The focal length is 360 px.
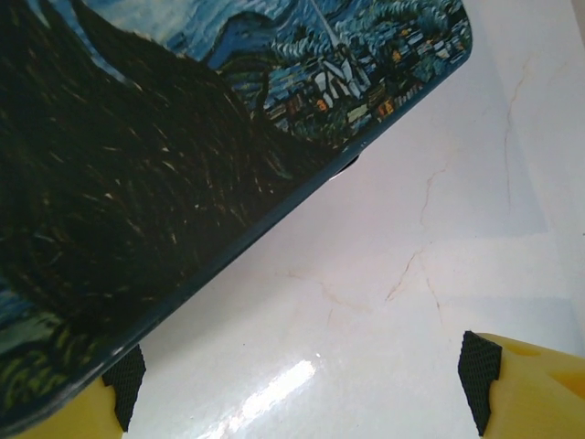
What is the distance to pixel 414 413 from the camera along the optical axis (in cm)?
19.1

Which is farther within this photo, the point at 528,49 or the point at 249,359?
the point at 528,49

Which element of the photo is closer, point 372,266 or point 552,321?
point 372,266

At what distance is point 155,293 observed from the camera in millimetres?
61

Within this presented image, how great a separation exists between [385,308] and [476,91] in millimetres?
199

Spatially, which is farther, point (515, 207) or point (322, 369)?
point (515, 207)

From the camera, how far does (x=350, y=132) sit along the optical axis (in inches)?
3.20

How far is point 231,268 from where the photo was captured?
0.477ft

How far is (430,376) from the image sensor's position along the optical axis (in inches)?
7.96

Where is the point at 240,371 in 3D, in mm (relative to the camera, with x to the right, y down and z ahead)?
(-20, 60, 141)

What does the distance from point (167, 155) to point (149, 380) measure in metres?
0.09

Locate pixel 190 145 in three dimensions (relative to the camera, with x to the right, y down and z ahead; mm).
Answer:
(-19, -13, 65)

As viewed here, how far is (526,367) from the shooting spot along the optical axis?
2.77 inches

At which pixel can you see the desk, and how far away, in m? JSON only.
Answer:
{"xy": [439, 229], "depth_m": 0.226}

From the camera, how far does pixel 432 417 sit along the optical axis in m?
0.20

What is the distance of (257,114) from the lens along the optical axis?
72 millimetres

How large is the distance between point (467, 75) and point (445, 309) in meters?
0.18

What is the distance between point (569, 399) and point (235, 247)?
0.06 meters
